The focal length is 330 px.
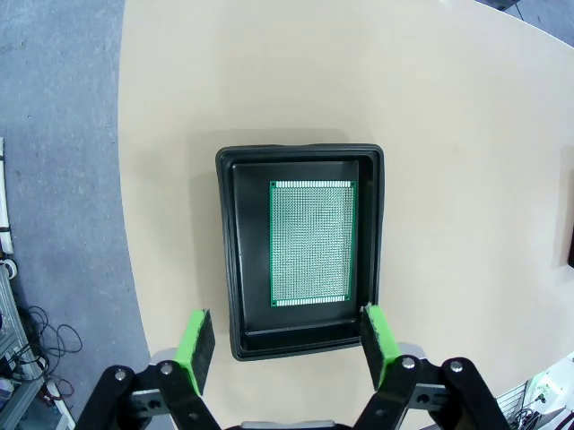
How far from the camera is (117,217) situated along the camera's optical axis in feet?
3.571

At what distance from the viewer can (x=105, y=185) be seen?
105.7 centimetres

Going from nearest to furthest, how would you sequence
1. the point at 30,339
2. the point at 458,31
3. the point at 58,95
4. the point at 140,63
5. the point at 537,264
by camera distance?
the point at 140,63
the point at 458,31
the point at 537,264
the point at 58,95
the point at 30,339

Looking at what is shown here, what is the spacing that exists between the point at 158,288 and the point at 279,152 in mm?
170

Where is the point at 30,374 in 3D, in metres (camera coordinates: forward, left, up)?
(0.973, 1.141, -0.690)

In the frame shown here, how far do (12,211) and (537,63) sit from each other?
1662 millimetres

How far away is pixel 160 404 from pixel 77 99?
1.252 metres

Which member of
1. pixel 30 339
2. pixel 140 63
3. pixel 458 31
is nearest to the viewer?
pixel 140 63

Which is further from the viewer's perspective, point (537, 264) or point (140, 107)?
point (537, 264)

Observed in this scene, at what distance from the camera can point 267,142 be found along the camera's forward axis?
27.5cm

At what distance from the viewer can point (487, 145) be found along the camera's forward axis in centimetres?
31.3

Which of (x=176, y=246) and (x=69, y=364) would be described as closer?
(x=176, y=246)

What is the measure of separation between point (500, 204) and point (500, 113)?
0.110 metres

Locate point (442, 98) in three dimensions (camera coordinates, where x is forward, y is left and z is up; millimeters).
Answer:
(293, -161, 125)

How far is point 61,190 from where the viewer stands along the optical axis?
1028 millimetres

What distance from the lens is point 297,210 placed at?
288 mm

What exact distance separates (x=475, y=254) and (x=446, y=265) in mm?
46

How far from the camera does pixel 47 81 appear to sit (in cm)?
92.3

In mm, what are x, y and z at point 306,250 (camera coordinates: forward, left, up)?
(297, -17, -29)

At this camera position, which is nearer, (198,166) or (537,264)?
(198,166)

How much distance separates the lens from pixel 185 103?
10.09 inches

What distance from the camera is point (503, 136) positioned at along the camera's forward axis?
12.40 inches

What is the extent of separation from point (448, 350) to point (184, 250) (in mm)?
348
